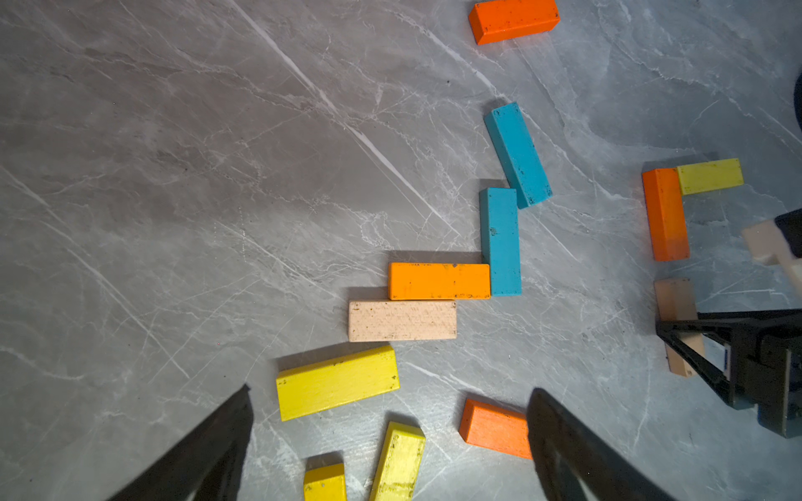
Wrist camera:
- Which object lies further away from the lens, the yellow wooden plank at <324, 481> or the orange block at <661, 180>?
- The orange block
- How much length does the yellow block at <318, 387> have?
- 8.7 cm
